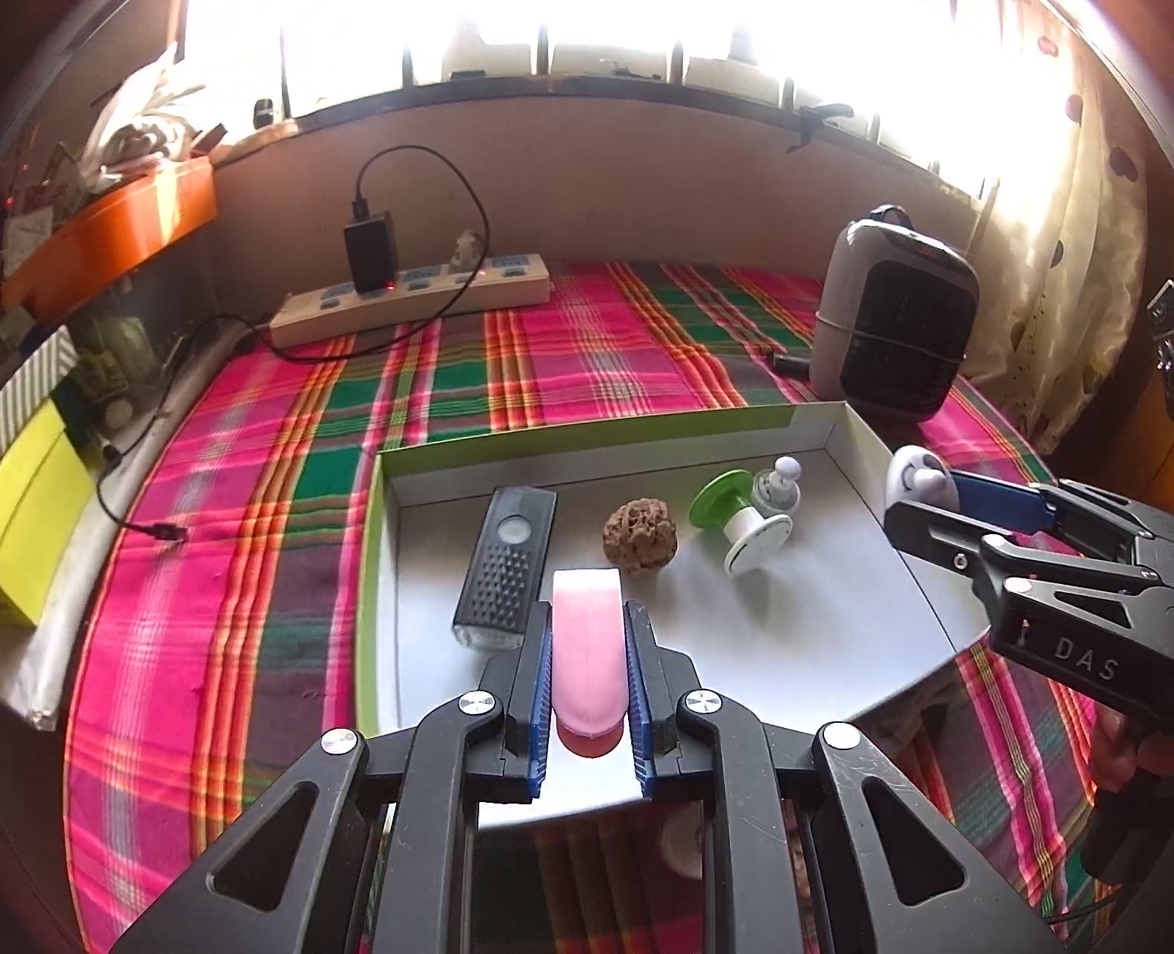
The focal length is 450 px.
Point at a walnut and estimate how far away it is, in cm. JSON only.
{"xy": [642, 531], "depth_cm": 16.2}
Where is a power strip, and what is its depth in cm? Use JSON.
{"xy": [511, 279], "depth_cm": 33.8}
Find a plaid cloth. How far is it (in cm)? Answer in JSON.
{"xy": [218, 664], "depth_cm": 13.6}
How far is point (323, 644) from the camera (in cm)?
15.1
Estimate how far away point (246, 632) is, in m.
0.149
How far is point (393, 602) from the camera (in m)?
0.160
